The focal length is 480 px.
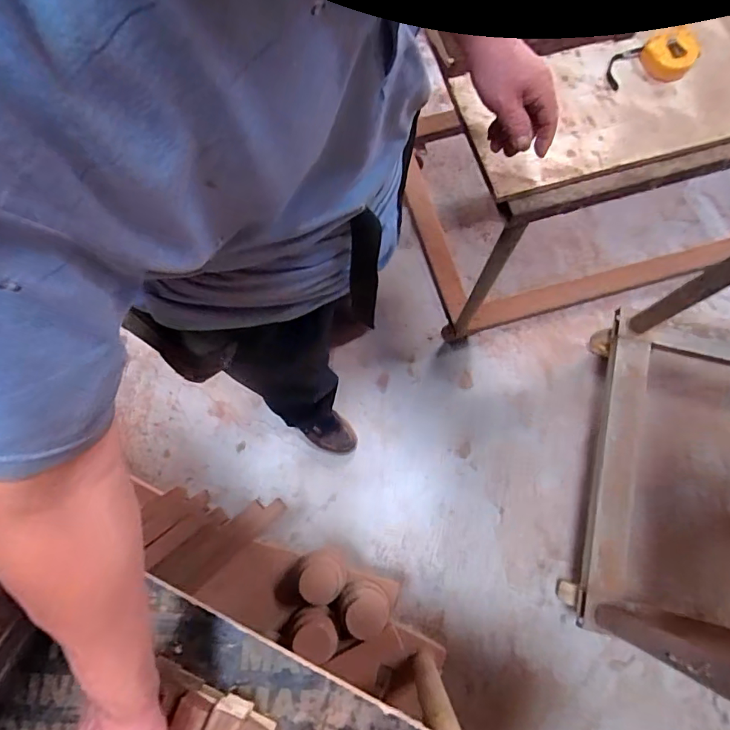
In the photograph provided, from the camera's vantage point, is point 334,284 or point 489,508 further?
point 489,508

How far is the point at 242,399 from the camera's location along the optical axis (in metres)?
1.331

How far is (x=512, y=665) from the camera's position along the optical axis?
3.780 ft

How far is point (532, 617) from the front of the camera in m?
1.185

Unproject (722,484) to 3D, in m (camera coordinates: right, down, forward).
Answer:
(0.913, 0.305, 1.228)

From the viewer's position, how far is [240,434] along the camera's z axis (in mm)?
1307

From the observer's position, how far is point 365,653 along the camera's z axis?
0.975 meters

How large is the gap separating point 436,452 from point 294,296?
0.906 metres

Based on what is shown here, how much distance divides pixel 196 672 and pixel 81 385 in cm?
42.8

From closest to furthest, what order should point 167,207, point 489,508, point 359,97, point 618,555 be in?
point 167,207
point 359,97
point 618,555
point 489,508

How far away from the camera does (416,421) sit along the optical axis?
1323 mm

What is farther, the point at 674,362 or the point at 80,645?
the point at 674,362

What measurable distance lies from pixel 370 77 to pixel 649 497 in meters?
1.396

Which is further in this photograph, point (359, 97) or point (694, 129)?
point (694, 129)

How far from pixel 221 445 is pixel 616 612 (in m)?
0.986

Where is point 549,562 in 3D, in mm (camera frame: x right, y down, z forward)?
(464, 497, 1208)

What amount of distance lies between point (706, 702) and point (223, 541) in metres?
1.174

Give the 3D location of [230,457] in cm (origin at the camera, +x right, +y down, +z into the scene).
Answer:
(-35.8, 24.7, 128.1)

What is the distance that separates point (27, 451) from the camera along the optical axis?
0.259 m

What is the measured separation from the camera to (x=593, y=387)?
128.8cm

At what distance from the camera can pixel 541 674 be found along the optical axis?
3.777ft

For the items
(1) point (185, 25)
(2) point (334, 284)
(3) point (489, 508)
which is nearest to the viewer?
(1) point (185, 25)

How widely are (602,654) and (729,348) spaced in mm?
819
